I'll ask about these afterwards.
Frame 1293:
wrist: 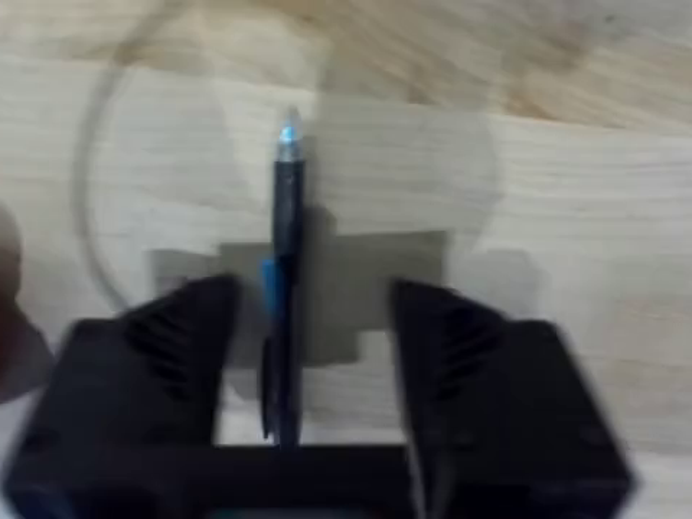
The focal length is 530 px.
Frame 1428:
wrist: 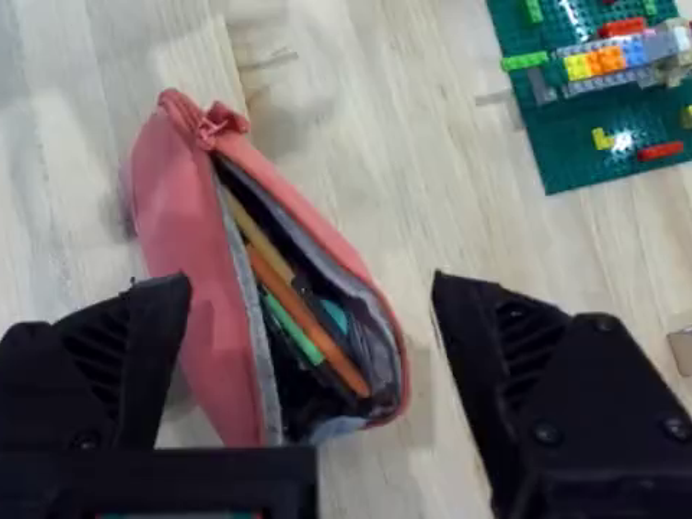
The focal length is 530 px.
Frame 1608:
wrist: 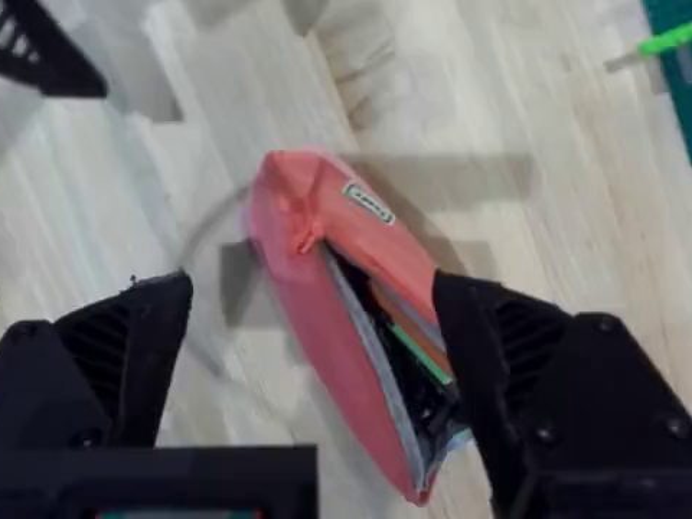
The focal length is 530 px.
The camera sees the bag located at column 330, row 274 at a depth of 28.8 centimetres.
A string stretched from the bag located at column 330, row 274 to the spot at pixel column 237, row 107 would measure 14.8 centimetres.
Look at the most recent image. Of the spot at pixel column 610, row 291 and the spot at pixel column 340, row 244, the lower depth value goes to the spot at pixel column 340, row 244.
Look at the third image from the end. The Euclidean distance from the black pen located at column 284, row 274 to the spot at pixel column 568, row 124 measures 11.5 centimetres.
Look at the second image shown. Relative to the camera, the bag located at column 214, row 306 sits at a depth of 26.9 centimetres.
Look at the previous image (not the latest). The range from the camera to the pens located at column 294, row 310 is 30.7 centimetres.
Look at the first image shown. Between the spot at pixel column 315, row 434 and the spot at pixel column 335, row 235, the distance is 9.3 centimetres.
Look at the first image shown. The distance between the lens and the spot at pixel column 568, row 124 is 19.1 centimetres.
